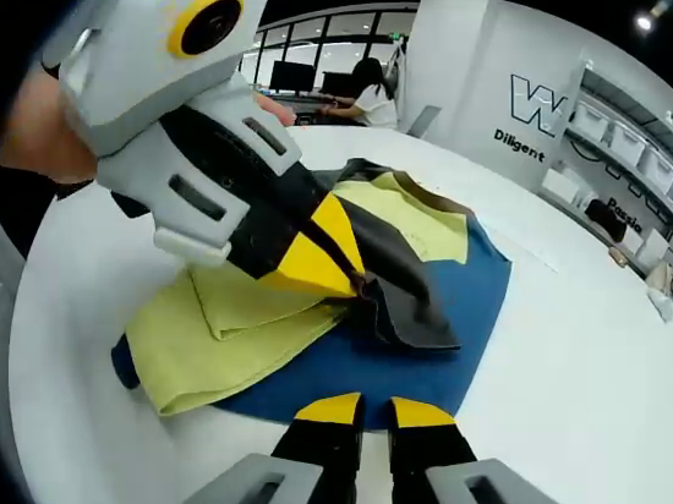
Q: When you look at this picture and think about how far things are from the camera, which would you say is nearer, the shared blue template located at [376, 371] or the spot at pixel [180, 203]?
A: spot at pixel [180, 203]
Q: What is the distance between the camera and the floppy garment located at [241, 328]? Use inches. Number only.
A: 5.1
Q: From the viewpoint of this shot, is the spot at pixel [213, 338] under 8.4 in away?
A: Yes.
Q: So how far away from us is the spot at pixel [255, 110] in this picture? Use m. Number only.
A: 0.111
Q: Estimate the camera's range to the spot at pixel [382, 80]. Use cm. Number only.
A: 167.3
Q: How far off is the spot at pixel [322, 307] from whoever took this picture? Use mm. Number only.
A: 151
